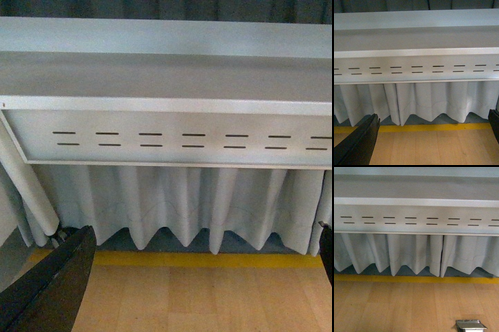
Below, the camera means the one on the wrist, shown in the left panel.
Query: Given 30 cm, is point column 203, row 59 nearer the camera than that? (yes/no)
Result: No.
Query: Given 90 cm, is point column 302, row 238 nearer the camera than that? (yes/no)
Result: Yes.
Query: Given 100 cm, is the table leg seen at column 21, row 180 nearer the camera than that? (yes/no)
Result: Yes.
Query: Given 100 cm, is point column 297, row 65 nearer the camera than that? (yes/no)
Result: Yes.
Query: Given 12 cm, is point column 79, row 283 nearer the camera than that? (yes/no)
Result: Yes.
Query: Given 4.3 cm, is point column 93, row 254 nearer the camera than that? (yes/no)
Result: No.
